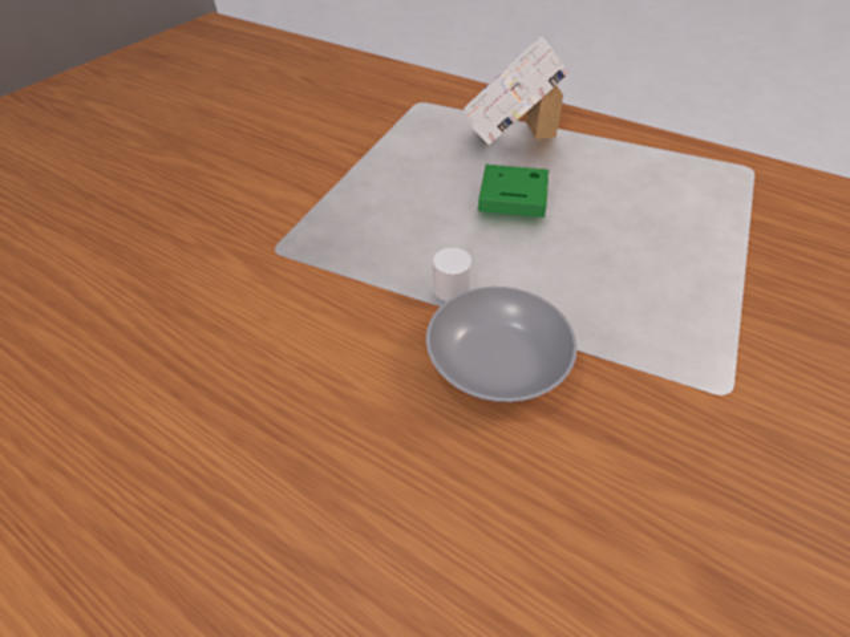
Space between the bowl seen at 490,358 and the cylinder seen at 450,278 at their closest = 1.9 cm
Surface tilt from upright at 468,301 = 32 deg
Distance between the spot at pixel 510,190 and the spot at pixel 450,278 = 19.4 cm
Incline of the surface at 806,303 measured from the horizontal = 0 deg
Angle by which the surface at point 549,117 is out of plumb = 0 deg
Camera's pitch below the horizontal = 48 deg
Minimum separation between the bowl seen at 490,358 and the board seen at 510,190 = 16.5 cm
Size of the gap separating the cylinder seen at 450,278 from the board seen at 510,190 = 12.3 cm
